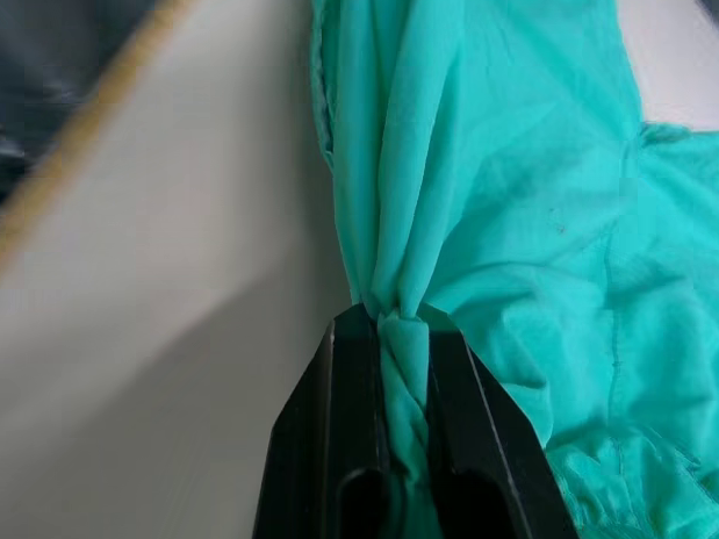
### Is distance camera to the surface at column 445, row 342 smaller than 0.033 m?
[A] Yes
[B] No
B

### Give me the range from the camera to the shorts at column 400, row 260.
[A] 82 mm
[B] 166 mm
A

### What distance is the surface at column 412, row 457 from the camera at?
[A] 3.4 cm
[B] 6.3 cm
B

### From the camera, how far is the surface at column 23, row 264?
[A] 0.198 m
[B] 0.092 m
B

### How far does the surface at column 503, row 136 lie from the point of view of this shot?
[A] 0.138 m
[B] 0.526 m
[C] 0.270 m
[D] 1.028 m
A

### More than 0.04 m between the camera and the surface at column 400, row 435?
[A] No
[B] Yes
B

